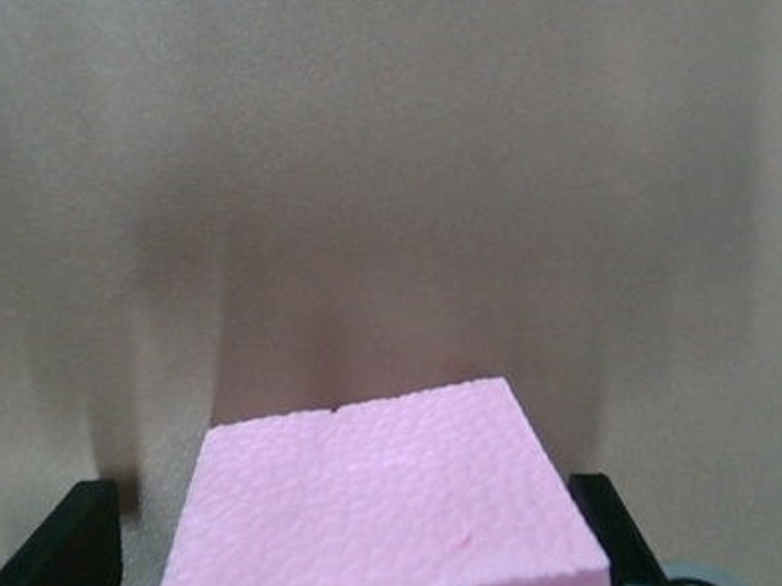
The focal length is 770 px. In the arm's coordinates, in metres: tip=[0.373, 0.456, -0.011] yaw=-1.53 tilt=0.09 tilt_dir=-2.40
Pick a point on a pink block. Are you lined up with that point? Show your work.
Pink block: pixel (375, 535)
Where the gripper would land: (344, 489)
Gap right in the image ≈ 0.006 m
Gap up in the image ≈ 0.021 m, after correcting for the viewing angle (in raw pixels, the point is below the landing spot)
Image right, in the arm's axes = (cos(yaw), sin(yaw)) = (cos(-1.53), sin(-1.53)) = (0.041, -0.999)
Image up, in the arm's axes = (-sin(yaw), cos(yaw)) = (0.999, 0.041)
Move = gap right × image right + gap up × image up = 0.006 × (0.041, -0.999) + 0.021 × (0.999, 0.041) = (0.021, -0.005) m
Target = tip + move = (0.373, 0.456) + (0.021, -0.005) = (0.394, 0.451) m
Length of the move = √(0.021² + (-0.005)²) = 0.022 m
Lined up (within 0.02 m)? 0.022 ≥ 0.02, so no
